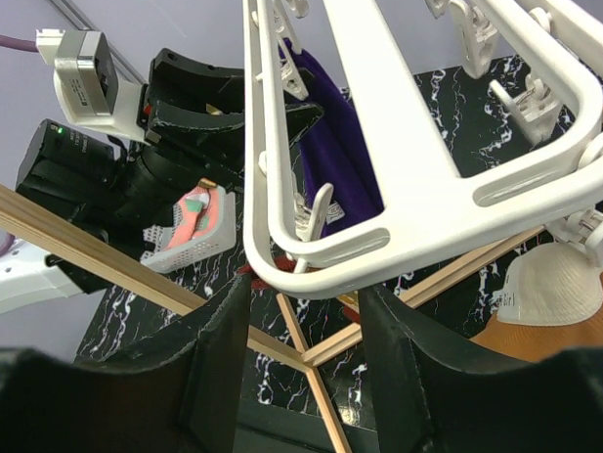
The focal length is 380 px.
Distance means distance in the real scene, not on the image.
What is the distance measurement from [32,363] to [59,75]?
0.261 meters

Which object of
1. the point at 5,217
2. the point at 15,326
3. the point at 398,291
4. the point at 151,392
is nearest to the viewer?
the point at 151,392

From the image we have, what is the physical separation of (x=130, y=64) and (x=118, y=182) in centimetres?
82.1

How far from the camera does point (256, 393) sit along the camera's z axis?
0.614m

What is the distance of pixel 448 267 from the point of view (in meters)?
0.541

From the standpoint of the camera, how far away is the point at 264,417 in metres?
0.590

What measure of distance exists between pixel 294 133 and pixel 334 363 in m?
0.405

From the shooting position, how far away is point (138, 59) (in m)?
0.977

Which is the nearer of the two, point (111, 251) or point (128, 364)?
point (128, 364)

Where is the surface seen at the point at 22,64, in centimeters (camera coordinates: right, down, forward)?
(-59.1, -34.4, 82.0)

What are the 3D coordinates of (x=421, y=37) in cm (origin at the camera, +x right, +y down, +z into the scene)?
(24.0, -37.6, 75.9)

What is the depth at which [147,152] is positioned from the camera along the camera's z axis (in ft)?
1.023

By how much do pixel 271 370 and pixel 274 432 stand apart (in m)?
0.093

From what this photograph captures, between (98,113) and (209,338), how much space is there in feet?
0.770

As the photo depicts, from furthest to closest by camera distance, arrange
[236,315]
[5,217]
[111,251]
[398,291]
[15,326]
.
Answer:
[15,326] > [398,291] > [111,251] > [5,217] > [236,315]

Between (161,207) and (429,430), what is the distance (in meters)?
0.324

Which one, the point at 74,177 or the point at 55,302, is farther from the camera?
the point at 55,302

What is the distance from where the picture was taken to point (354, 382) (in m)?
0.555

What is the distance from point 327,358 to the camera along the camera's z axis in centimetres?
56.8

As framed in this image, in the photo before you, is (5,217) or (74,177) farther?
(74,177)

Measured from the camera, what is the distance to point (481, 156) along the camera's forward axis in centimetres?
65.2

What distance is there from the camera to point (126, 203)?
1.101ft

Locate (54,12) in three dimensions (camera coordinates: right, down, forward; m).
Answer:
(-0.556, -0.482, 0.871)
